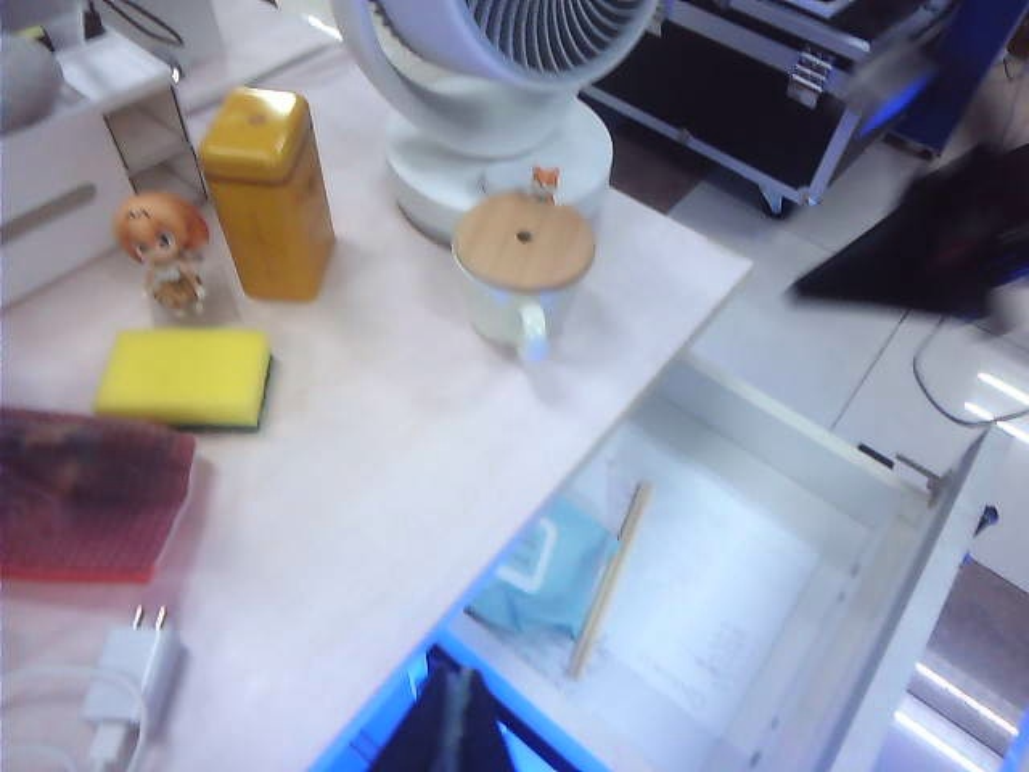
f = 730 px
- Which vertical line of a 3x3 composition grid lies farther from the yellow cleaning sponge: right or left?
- Right
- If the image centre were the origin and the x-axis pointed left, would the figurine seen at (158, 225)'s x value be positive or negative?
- Positive
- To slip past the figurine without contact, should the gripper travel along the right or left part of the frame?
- Right
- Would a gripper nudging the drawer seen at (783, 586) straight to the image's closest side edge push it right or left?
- Right
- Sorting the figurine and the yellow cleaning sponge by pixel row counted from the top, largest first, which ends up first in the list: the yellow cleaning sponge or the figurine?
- The yellow cleaning sponge
